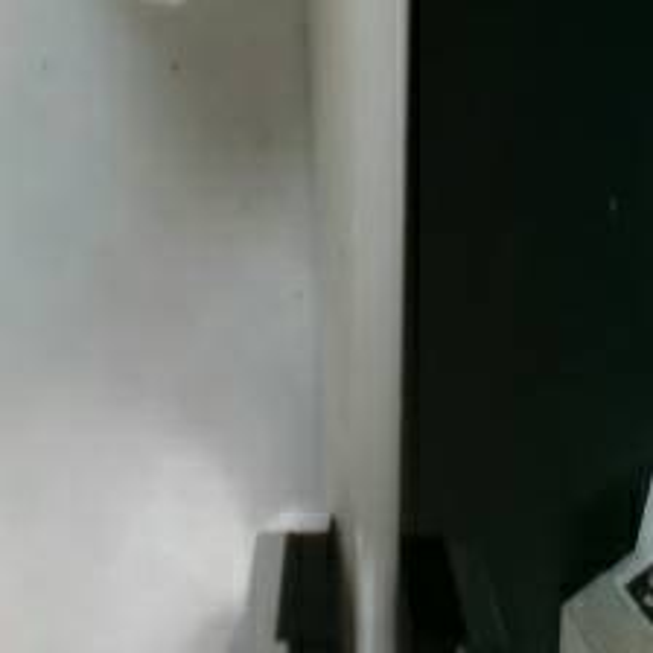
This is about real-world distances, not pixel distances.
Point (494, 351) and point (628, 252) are 0.04 m apart.
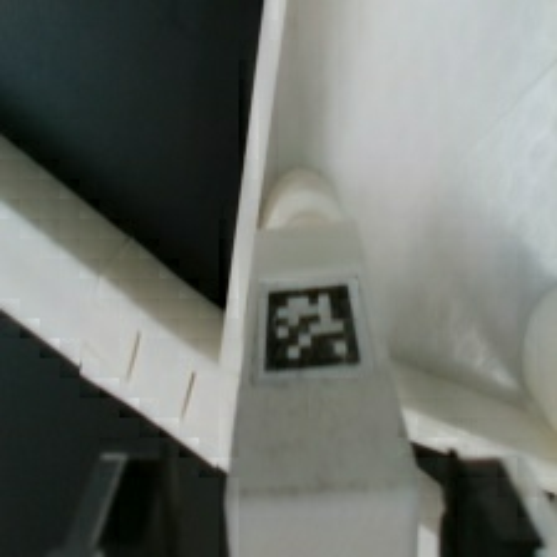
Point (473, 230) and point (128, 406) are 0.15 m apart.
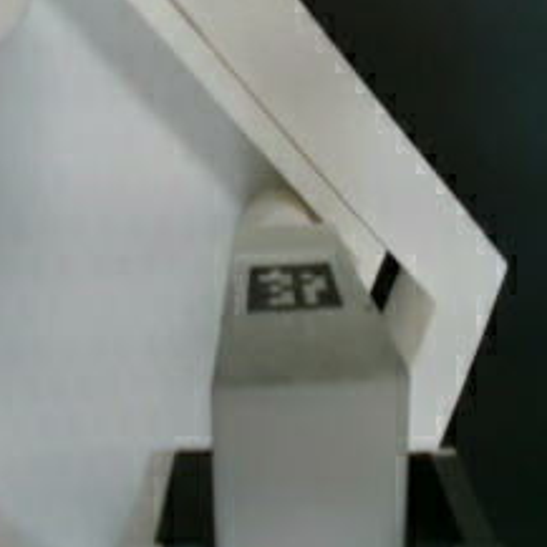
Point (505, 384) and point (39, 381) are 0.20 m apart.
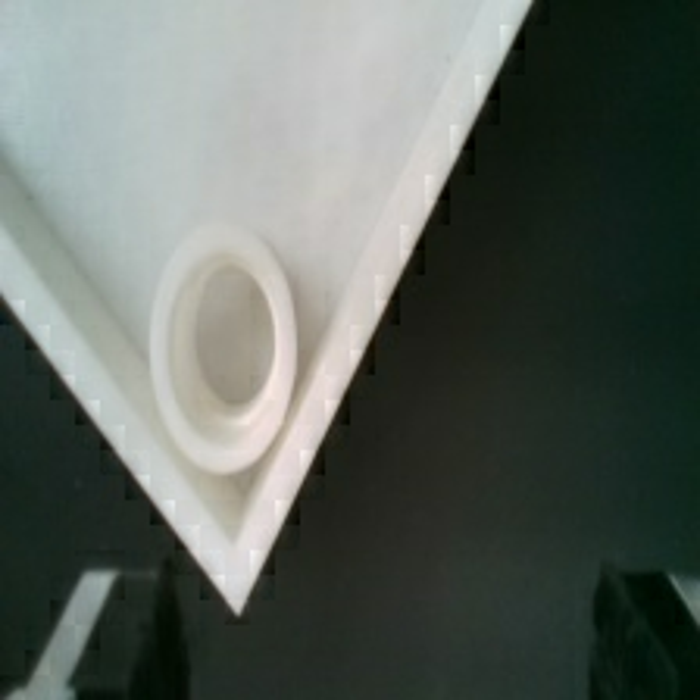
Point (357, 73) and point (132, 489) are 0.09 m apart.
